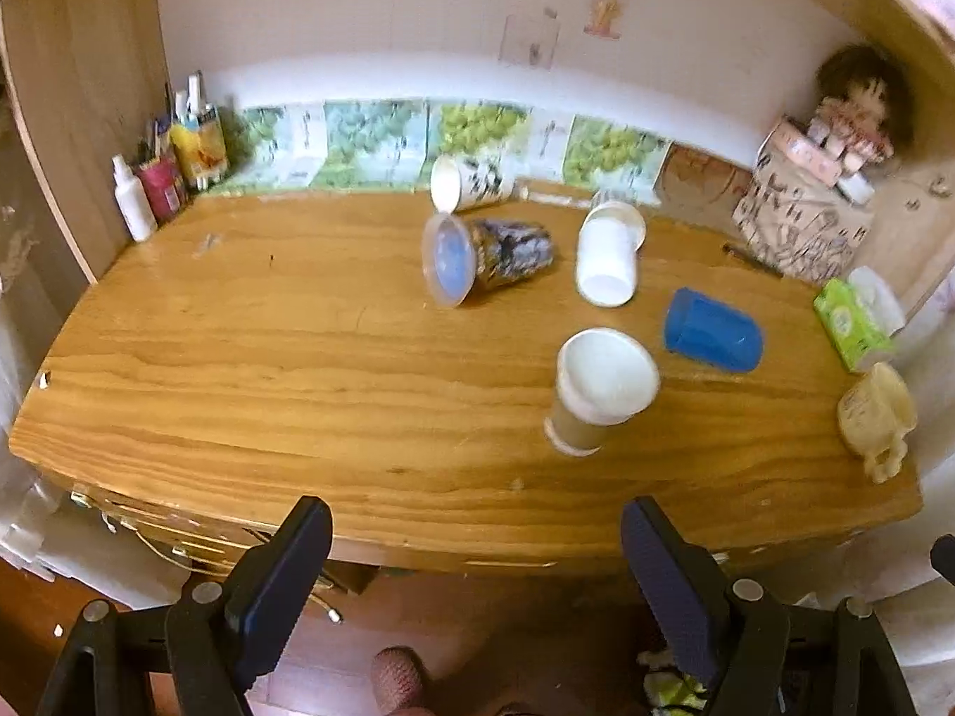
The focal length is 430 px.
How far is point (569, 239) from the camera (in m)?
0.50
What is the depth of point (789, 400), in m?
0.39
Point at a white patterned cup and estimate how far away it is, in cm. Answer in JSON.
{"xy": [461, 181], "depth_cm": 45.3}
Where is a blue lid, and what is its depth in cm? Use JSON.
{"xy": [449, 252], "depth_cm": 38.5}
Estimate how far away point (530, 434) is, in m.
0.34
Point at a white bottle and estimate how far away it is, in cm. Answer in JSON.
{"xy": [128, 188], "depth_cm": 38.6}
